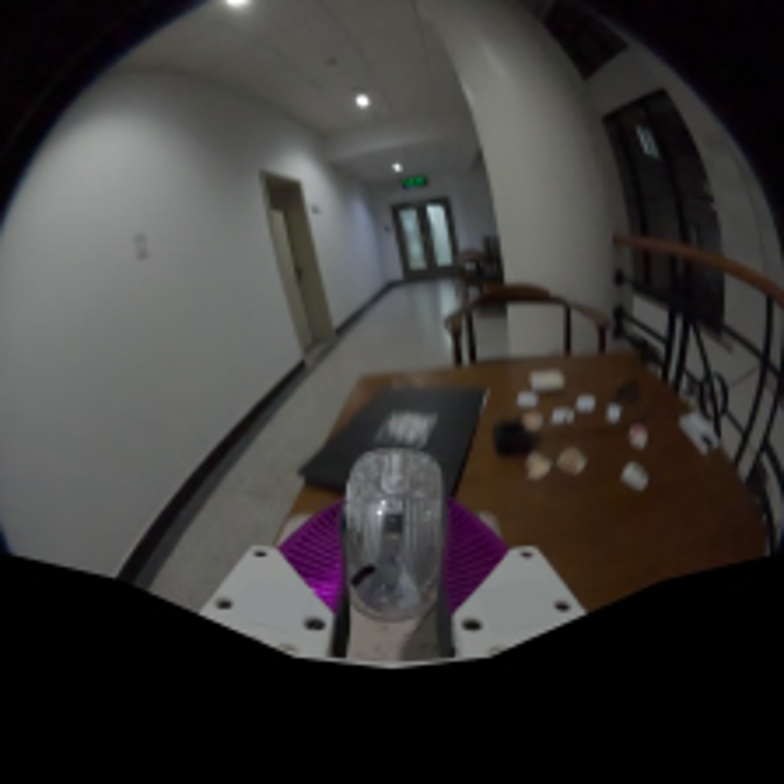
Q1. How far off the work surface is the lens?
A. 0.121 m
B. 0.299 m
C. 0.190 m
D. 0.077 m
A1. B

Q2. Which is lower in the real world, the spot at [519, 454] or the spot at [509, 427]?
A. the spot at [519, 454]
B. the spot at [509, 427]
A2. A

